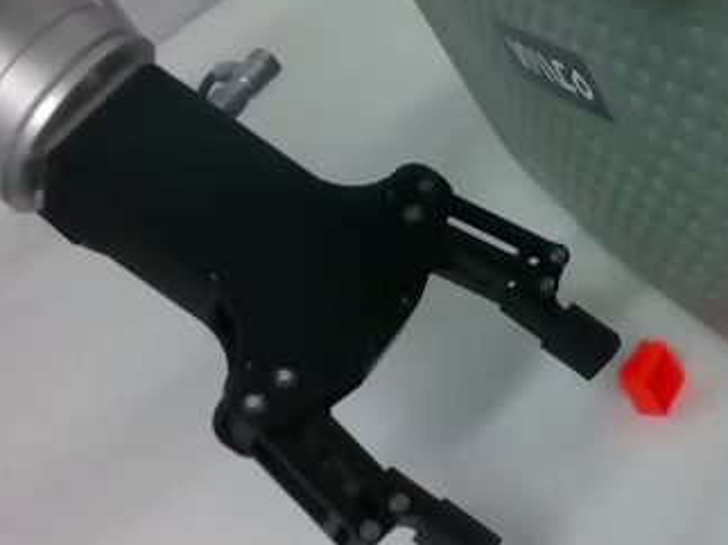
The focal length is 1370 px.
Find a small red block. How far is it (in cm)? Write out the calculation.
Location: (654, 374)
Edges: (629, 354), (675, 401)
Apparent size = sqrt((675 - 629)^2 + (401 - 354)^2) = 66 px
True size ≈ 1.9 cm
Depth = focal length * true size / apparent size = 1370 * 1.9 / 66 = 39.4 cm
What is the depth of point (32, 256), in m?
0.63
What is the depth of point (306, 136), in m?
0.61
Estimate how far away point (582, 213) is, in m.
0.44
